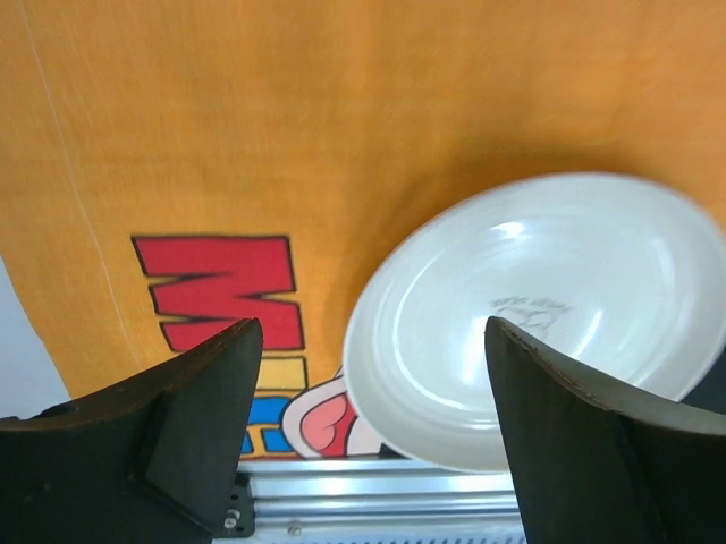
Operator: Please tell me the depth of point x=590, y=313 as seen from the camera.
[a] 11.1 cm
[b] 24.2 cm
Robot: [b]
Operator: Is point x=574, y=257 more distant from the camera than 9.6 cm?
[a] No
[b] Yes
Robot: [b]
Operator: Please determine how far apart point x=541, y=329 and point x=209, y=265 are.
[a] 34.4 cm
[b] 9.5 cm
[c] 65.3 cm
[d] 18.1 cm
Robot: [d]
Operator: Along the viewing direction, how far away is point x=653, y=164?
[a] 12.0 cm
[b] 20.0 cm
Robot: [b]
Operator: Estimate the true distance between point x=412, y=128 and point x=574, y=257.
[a] 6.2 cm
[b] 10.7 cm
Robot: [b]
Operator: Depth reading at point x=541, y=329?
[a] 16.6 cm
[b] 36.7 cm
[c] 24.7 cm
[d] 11.2 cm
Robot: [c]
